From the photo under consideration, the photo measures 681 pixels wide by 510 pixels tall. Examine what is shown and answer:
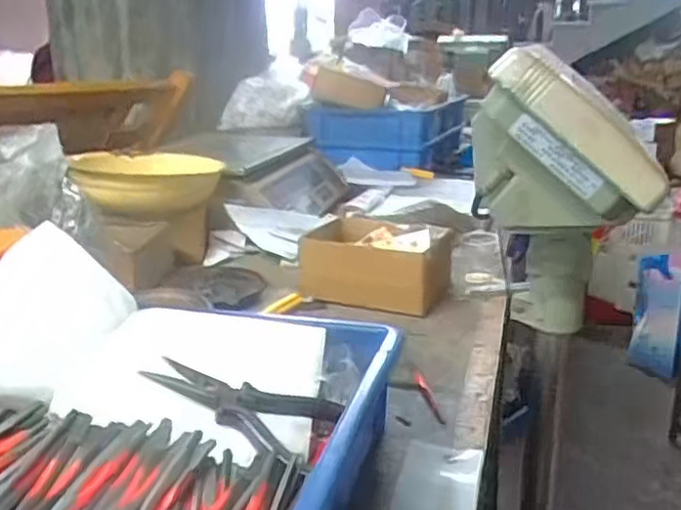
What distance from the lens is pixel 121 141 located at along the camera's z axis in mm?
1127

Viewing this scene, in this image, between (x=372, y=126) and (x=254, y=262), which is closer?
(x=254, y=262)

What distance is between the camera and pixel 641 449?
59.82 inches

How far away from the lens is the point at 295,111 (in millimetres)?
1329

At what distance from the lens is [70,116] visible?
105.9 centimetres

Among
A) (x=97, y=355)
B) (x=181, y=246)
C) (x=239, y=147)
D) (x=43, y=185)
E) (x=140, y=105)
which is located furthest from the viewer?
(x=239, y=147)

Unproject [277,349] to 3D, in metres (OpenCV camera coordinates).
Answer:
(-0.046, 0.069, 0.504)

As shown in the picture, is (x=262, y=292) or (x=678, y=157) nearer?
(x=262, y=292)

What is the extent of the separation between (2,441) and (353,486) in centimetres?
20.7

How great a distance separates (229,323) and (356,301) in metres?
0.24

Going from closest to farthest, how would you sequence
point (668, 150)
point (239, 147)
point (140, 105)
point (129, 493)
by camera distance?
point (129, 493) → point (140, 105) → point (239, 147) → point (668, 150)

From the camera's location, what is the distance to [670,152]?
250.5 centimetres

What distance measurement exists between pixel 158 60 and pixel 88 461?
3.669 feet

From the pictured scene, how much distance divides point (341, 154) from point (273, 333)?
0.93 m

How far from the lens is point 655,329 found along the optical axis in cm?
177.5

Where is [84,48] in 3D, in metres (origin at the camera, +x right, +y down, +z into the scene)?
(-0.490, -0.396, 1.317)

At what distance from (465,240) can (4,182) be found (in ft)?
1.64

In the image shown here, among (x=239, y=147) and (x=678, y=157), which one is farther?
(x=678, y=157)

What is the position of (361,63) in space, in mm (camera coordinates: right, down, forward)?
(54, -504, 1767)

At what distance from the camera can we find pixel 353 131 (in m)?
1.34

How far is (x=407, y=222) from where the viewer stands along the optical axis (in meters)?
0.79

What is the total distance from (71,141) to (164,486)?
2.729 feet

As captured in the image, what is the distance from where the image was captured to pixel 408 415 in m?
0.53
